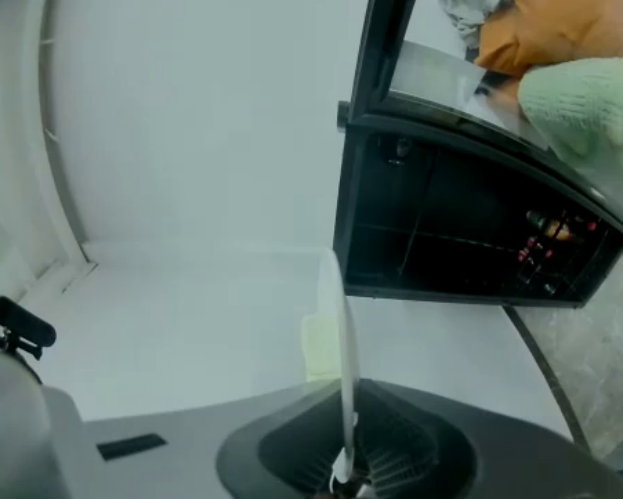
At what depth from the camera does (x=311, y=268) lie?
104.7cm

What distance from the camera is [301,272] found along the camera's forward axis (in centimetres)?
106.8

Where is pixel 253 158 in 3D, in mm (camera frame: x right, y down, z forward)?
(-238, -364, 835)

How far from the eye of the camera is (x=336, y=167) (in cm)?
80.5

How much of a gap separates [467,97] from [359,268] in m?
0.408

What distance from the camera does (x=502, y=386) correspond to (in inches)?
18.41

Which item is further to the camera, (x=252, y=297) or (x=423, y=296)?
(x=252, y=297)

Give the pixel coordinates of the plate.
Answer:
(340, 332)

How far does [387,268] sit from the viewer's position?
51.0cm

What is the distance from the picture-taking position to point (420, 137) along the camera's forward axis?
0.245 m

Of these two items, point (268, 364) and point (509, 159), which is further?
point (268, 364)

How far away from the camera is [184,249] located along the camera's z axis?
1.110m

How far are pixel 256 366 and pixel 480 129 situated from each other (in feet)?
2.813

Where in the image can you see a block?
(317, 346)

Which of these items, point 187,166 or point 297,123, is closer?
point 297,123

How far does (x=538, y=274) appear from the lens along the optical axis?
1.600ft

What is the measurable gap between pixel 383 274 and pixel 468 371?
0.573 m

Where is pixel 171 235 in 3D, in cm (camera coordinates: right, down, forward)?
(-74.8, -8.9, 107.8)

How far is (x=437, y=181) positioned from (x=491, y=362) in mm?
753
